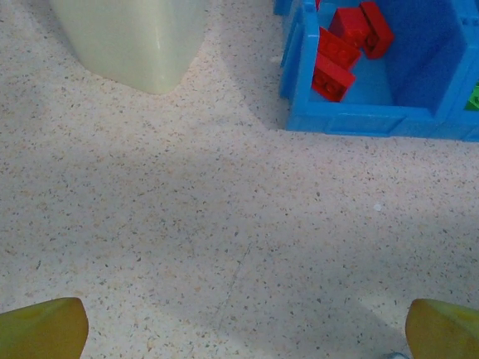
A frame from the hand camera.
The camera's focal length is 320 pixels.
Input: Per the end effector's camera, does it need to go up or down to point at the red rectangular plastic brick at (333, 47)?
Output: up
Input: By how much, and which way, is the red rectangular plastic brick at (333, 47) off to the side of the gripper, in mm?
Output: 101 to the right
